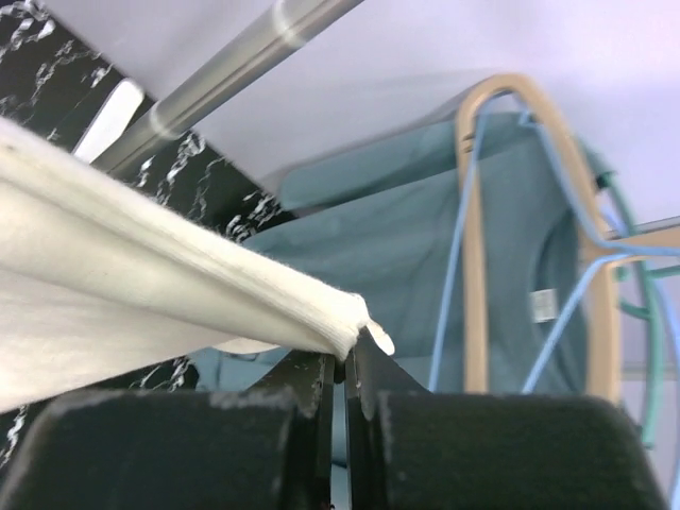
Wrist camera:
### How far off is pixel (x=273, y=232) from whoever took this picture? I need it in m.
0.568 meters.

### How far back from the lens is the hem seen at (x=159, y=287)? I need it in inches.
3.7 inches, roughly.

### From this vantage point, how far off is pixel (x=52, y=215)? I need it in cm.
Around 8.5 centimeters.

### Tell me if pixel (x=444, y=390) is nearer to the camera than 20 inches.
Yes.

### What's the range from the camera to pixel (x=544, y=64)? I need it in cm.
Estimated at 39.3 centimeters.

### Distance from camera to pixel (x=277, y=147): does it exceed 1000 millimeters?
No.

